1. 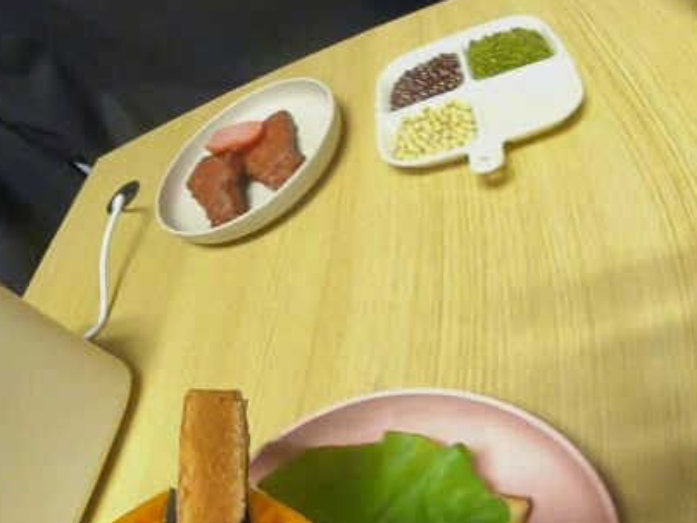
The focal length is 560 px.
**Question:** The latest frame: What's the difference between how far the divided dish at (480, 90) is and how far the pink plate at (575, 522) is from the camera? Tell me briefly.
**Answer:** About 20.6 cm further away.

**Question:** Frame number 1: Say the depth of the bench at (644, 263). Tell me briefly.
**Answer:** That's 26.4 cm.

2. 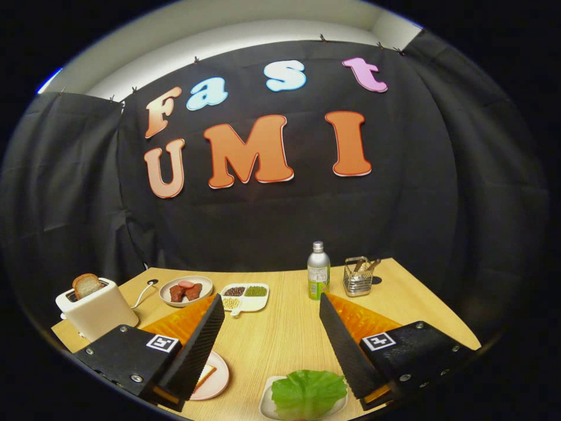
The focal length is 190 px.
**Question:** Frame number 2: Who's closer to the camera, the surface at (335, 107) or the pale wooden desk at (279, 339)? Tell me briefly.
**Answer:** Going with the pale wooden desk at (279, 339).

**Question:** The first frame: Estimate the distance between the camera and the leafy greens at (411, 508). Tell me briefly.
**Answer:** 22.5 cm, roughly.

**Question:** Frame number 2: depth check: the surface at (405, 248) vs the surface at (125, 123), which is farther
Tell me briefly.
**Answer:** The surface at (125, 123), by depth.

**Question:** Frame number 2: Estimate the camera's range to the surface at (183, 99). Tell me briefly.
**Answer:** About 80.3 cm.

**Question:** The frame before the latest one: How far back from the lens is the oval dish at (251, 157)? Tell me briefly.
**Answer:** 50.5 cm.

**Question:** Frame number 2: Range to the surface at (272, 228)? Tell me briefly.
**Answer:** Its depth is about 80.5 cm.

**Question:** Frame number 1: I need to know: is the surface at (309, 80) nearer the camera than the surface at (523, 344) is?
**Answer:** no

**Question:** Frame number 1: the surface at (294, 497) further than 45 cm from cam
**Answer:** no

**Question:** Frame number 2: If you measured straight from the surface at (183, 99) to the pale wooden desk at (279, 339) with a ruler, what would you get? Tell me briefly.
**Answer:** Straight line: 127.4 cm.

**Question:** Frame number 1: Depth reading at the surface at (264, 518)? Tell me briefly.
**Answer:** It's 12.5 cm away.

